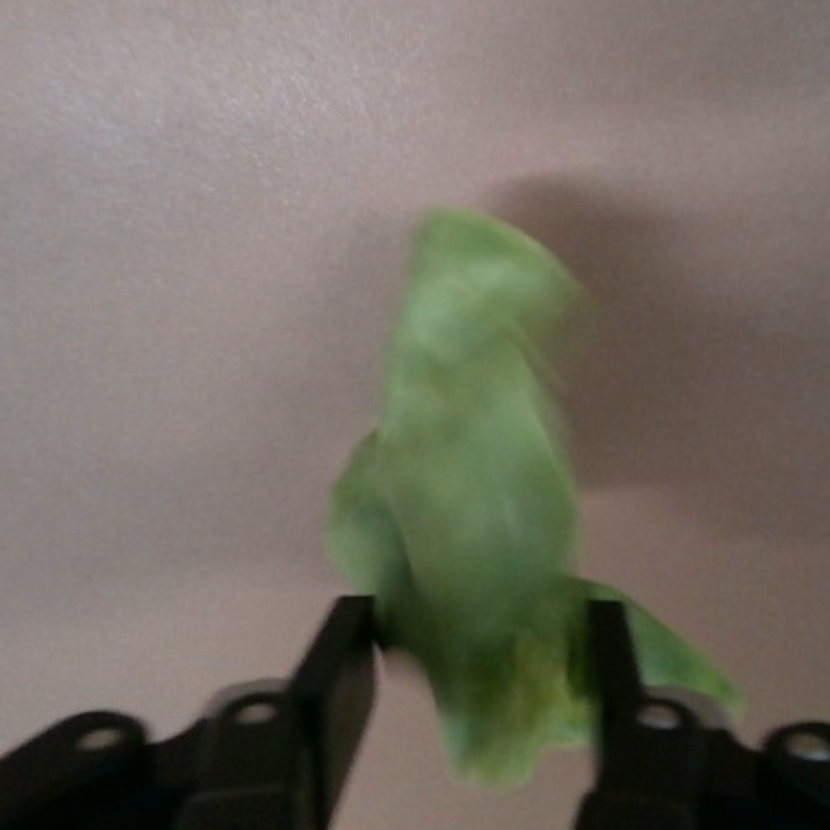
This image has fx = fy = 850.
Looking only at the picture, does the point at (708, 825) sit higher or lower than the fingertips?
The point at (708, 825) is lower in the picture.
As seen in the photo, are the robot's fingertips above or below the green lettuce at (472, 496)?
In the photo, the robot's fingertips are below the green lettuce at (472, 496).
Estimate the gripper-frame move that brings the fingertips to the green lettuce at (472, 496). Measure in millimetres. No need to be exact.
Estimate: 0 millimeters left, 37 millimeters up and 8 millimeters back.
